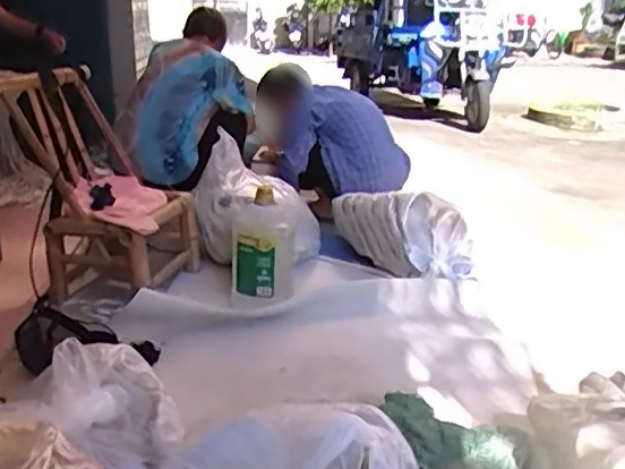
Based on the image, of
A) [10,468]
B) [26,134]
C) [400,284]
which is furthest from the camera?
[400,284]

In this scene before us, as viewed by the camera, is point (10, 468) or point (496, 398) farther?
point (496, 398)

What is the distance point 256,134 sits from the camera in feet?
9.108

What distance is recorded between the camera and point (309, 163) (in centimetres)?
261.5

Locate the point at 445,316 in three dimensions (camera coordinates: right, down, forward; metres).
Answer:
(0.381, 0.235, 1.918)

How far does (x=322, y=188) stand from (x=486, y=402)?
49.68 inches

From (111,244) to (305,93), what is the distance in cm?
117.4

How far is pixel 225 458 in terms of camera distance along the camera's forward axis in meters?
0.884

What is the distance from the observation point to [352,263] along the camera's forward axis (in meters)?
2.178

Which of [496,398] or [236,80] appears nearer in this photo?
[496,398]

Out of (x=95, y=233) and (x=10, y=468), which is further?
(x=95, y=233)

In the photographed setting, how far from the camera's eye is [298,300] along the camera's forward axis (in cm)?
185.5

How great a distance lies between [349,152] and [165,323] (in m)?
1.186

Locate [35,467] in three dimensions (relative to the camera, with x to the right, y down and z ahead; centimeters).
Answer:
(-10.7, 9.0, 25.5)

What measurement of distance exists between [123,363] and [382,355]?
788 millimetres

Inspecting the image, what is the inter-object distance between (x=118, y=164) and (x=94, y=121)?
0.144 metres

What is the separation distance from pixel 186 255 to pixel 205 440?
120.6 cm

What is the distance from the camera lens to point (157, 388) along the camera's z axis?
0.933m

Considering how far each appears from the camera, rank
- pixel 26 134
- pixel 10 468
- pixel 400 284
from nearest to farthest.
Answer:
pixel 10 468
pixel 26 134
pixel 400 284

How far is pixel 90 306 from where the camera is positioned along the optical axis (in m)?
1.748

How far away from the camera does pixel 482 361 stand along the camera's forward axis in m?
1.634

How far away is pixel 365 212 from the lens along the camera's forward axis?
2105 mm

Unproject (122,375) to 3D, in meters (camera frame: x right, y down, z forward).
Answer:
(-0.273, 0.203, 0.951)
